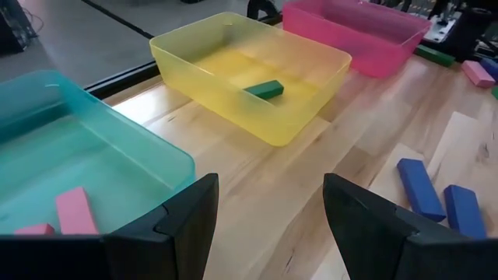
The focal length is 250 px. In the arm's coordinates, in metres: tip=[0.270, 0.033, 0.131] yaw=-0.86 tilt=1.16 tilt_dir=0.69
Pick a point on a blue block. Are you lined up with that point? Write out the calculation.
Blue block: pixel (417, 183)
Spot straight below the gripper: below the picture
Error right in the picture ≈ 0.182 m
Error up in the picture ≈ 0.104 m
Picture right, in the arm's axes = (cos(yaw), sin(yaw)) = (cos(-0.86), sin(-0.86)) = (0.652, -0.758)
Picture up, in the arm's axes = (-sin(yaw), cos(yaw)) = (0.758, 0.652)
Move = error right × picture right + error up × picture up = 0.182 × (0.652, -0.758) + 0.104 × (0.758, 0.652) = (0.197, -0.070) m
Target = tip + move = (0.270, 0.033) + (0.197, -0.070) = (0.467, -0.037) m
Distance to move = √(0.197² + (-0.070)²) = 0.209 m
Lined up (within 0.02 m)? 0.209 ≥ 0.02, so no
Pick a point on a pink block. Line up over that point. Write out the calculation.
Pink block: pixel (76, 222)
Spot straight below the gripper: below the picture
Error right in the picture ≈ -0.159 m
Error up in the picture ≈ 0.046 m
Picture right, in the arm's axes = (cos(yaw), sin(yaw)) = (cos(-0.86), sin(-0.86)) = (0.652, -0.758)
Picture up, in the arm's axes = (-sin(yaw), cos(yaw)) = (0.758, 0.652)
Move = error right × picture right + error up × picture up = -0.159 × (0.652, -0.758) + 0.046 × (0.758, 0.652) = (-0.069, 0.151) m
Target = tip + move = (0.270, 0.033) + (-0.069, 0.151) = (0.201, 0.184) m
Distance to move = √((-0.069)² + 0.151²) = 0.166 m
Lined up before the move (within 0.02 m)? 0.166 ≥ 0.02, so no
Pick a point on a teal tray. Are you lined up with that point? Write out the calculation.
Teal tray: pixel (73, 145)
Spot straight below the gripper: below the picture
Error right in the picture ≈ -0.223 m
Error up in the picture ≈ 0.155 m
Picture right, in the arm's axes = (cos(yaw), sin(yaw)) = (cos(-0.86), sin(-0.86)) = (0.652, -0.758)
Picture up, in the arm's axes = (-sin(yaw), cos(yaw)) = (0.758, 0.652)
Move = error right × picture right + error up × picture up = -0.223 × (0.652, -0.758) + 0.155 × (0.758, 0.652) = (-0.028, 0.270) m
Target = tip + move = (0.270, 0.033) + (-0.028, 0.270) = (0.242, 0.303) m
Distance to move = √((-0.028)² + 0.270²) = 0.271 m
Lined up (within 0.02 m)? 0.271 ≥ 0.02, so no
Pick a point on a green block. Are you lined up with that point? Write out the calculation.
Green block: pixel (267, 89)
Spot straight below the gripper: below the picture
Error right in the picture ≈ 0.020 m
Error up in the picture ≈ 0.269 m
Picture right, in the arm's axes = (cos(yaw), sin(yaw)) = (cos(-0.86), sin(-0.86)) = (0.652, -0.758)
Picture up, in the arm's axes = (-sin(yaw), cos(yaw)) = (0.758, 0.652)
Move = error right × picture right + error up × picture up = 0.020 × (0.652, -0.758) + 0.269 × (0.758, 0.652) = (0.217, 0.160) m
Target = tip + move = (0.270, 0.033) + (0.217, 0.160) = (0.487, 0.193) m
Distance to move = √(0.217² + 0.160²) = 0.270 m
Lined up (within 0.02 m)? 0.270 ≥ 0.02, so no
